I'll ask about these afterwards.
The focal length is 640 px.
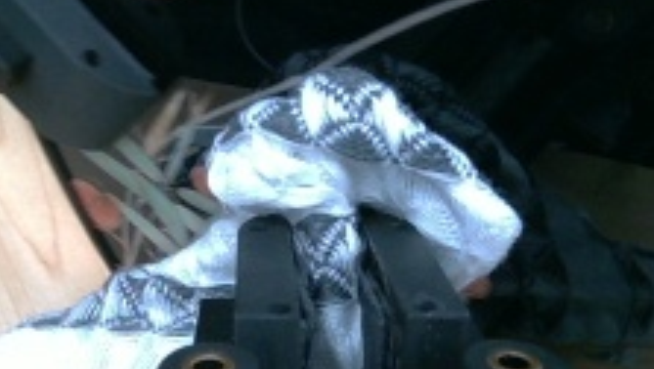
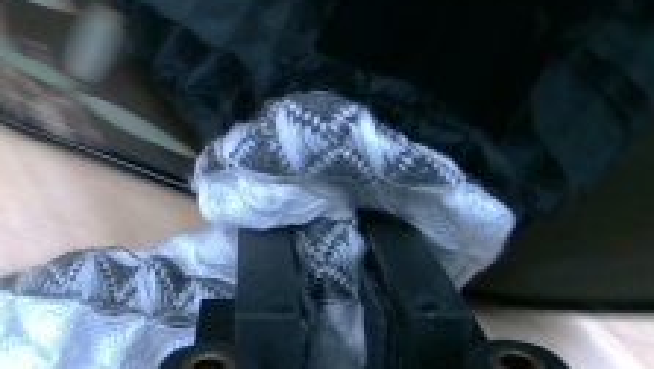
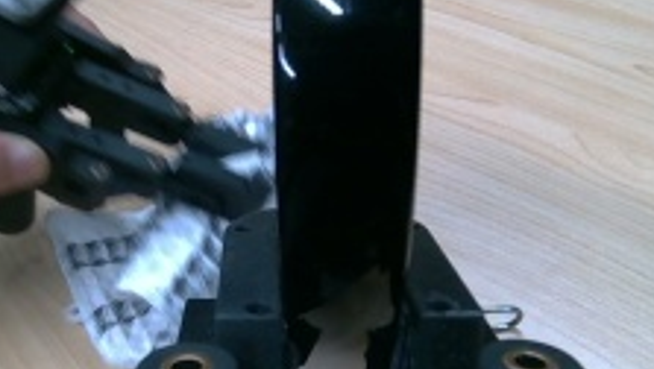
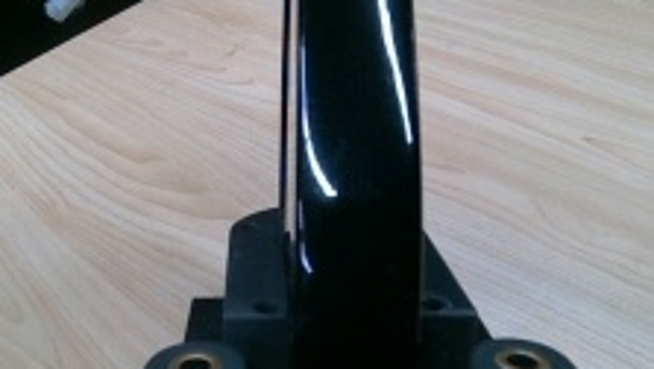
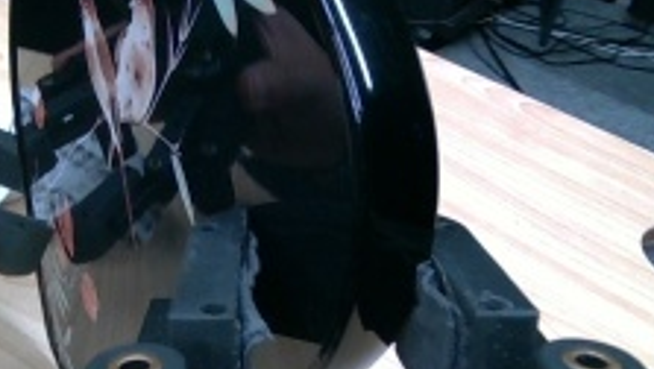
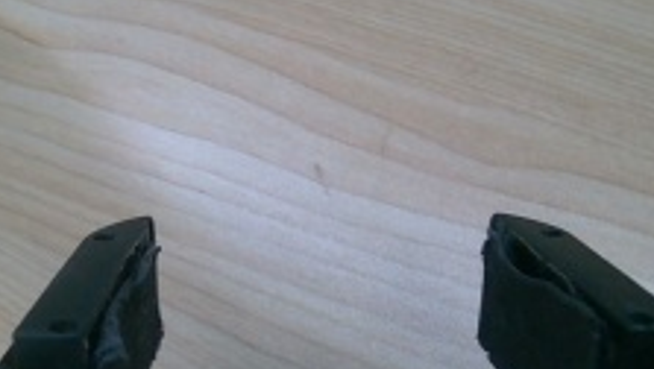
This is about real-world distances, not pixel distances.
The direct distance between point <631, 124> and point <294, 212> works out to 3.4 inches.
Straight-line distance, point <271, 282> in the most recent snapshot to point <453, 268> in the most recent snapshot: 1.6 inches.
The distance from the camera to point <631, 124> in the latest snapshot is 6.6 inches.
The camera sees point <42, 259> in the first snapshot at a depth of 6.9 inches.
